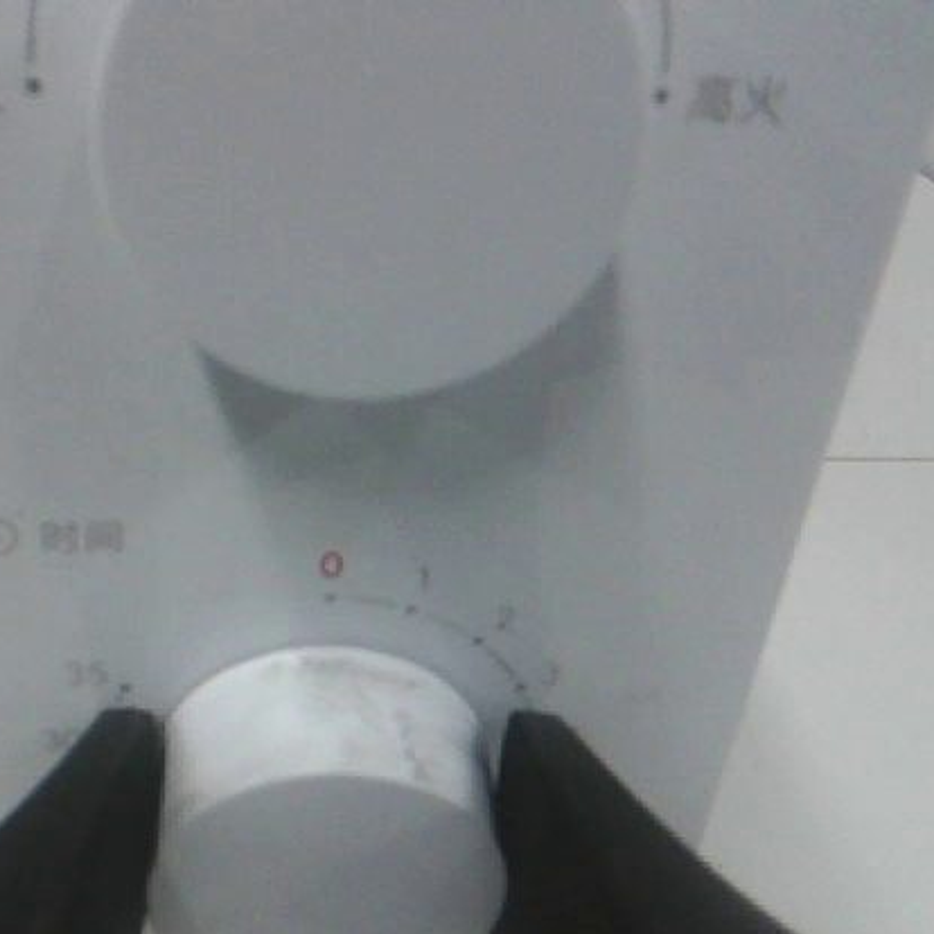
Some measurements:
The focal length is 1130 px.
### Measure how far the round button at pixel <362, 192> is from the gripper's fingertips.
68 mm.

